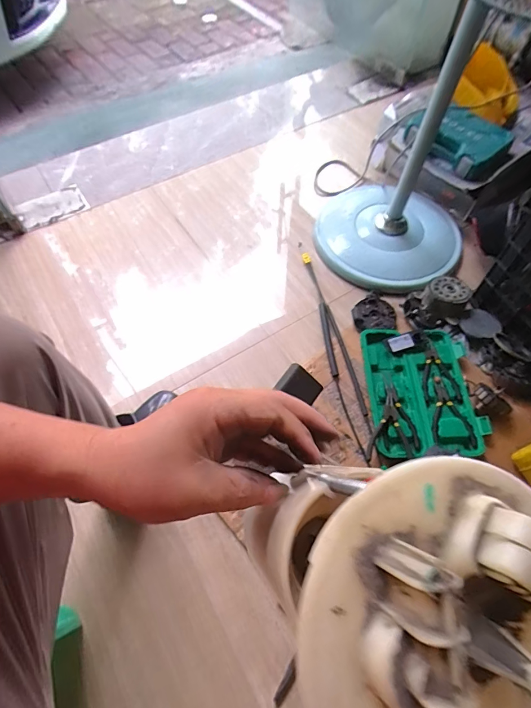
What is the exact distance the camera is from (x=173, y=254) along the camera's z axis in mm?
1078

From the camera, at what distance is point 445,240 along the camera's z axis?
1.056 m

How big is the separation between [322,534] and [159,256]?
1048 mm

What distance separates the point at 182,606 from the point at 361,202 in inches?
43.98

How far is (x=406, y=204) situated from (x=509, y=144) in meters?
0.365

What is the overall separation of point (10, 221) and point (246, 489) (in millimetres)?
1148

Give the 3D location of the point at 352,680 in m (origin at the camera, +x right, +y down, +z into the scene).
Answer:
(0.028, 0.106, 0.125)

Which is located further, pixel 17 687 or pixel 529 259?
pixel 529 259

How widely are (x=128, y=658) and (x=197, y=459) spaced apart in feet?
2.070

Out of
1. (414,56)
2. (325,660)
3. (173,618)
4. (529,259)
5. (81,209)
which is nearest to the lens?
(325,660)

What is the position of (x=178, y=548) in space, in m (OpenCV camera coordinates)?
(-0.159, 0.355, 0.703)

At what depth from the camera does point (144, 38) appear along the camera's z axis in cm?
217.9

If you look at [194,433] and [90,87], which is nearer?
[194,433]

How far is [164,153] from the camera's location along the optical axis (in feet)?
4.110

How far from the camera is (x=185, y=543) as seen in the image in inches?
27.78

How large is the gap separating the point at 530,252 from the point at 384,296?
323mm

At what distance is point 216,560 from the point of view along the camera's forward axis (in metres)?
0.693

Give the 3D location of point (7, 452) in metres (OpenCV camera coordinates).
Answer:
(-0.153, 0.059, 0.228)

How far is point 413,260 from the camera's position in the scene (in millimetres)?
1044

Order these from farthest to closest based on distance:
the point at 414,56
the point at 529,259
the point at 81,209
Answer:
1. the point at 414,56
2. the point at 81,209
3. the point at 529,259

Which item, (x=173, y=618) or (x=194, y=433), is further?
(x=173, y=618)

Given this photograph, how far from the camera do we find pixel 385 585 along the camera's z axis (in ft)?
0.435

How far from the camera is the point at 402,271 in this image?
40.61 inches
